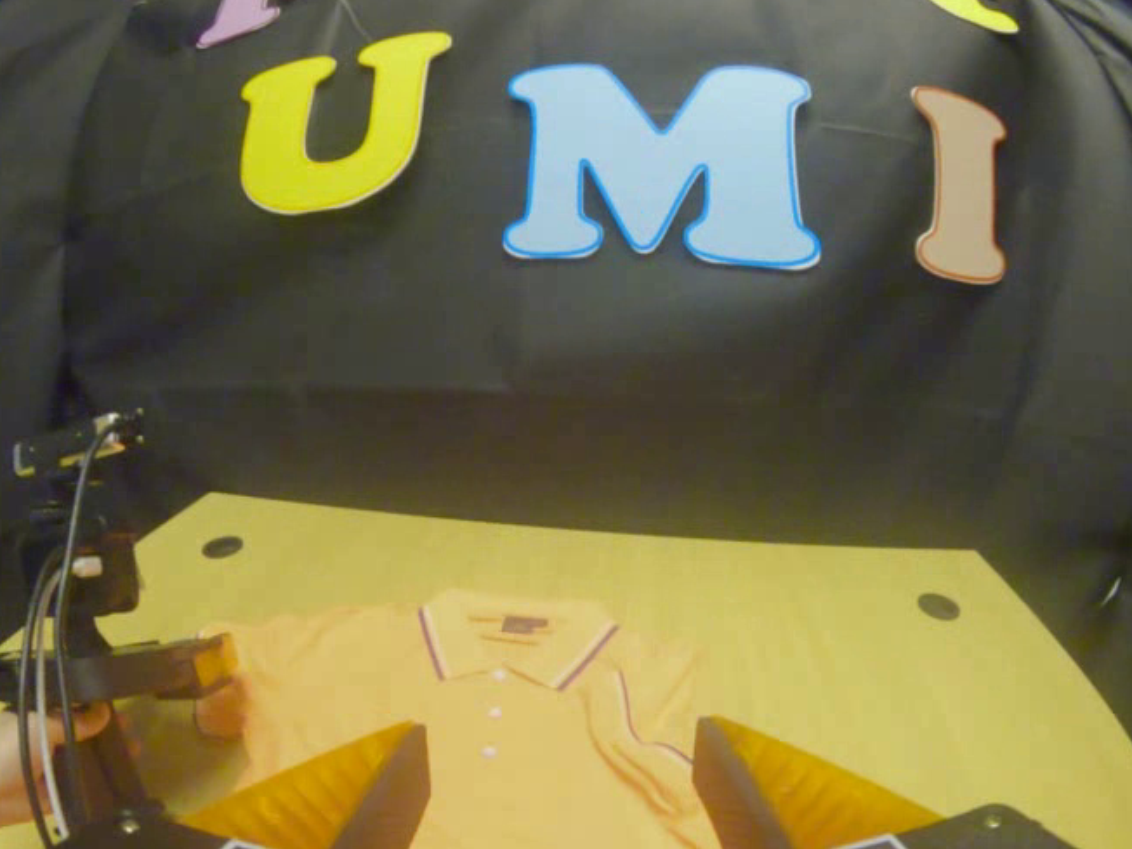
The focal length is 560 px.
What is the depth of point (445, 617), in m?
0.468
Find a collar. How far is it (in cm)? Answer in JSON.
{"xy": [492, 631], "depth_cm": 45.4}
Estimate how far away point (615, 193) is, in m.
0.534
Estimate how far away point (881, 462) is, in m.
0.601
